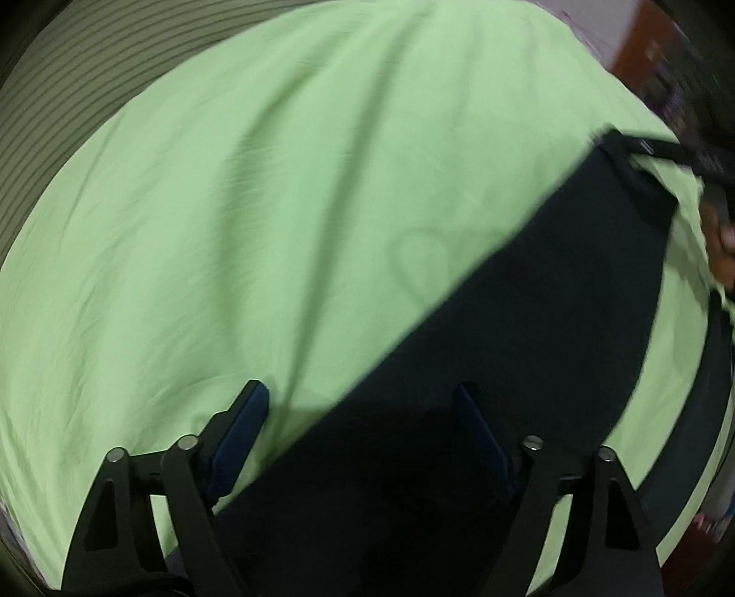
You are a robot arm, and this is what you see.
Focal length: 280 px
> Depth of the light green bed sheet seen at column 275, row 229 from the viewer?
Maybe 0.123 metres.
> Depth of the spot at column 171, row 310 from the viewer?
Maybe 0.113 metres.
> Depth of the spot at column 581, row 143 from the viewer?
Maybe 0.164 metres.
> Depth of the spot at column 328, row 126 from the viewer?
Maybe 0.140 metres.
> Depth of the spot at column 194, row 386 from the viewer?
Maybe 0.110 metres.
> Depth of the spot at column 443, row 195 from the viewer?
Maybe 0.137 metres.
